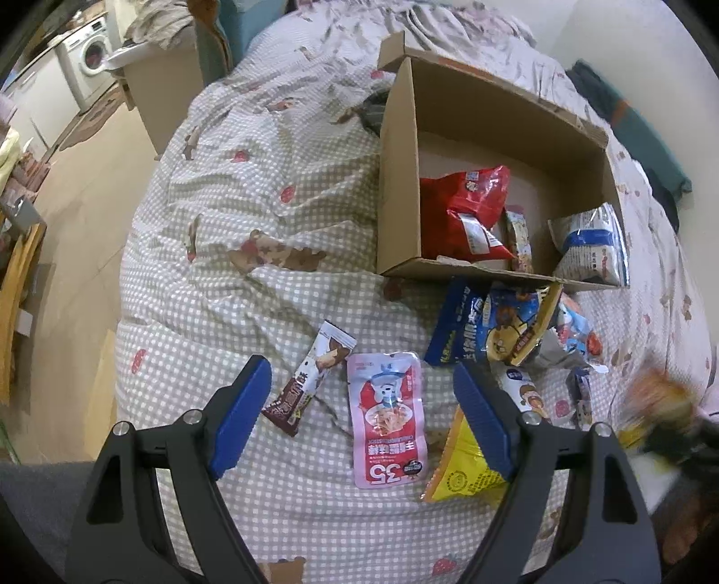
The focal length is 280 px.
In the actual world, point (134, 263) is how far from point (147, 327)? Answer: 108 millimeters.
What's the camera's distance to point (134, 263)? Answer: 232 millimeters.
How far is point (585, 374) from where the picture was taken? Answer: 229 millimeters.
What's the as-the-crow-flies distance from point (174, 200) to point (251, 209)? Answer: 132 millimeters.
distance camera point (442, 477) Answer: 164 millimeters.
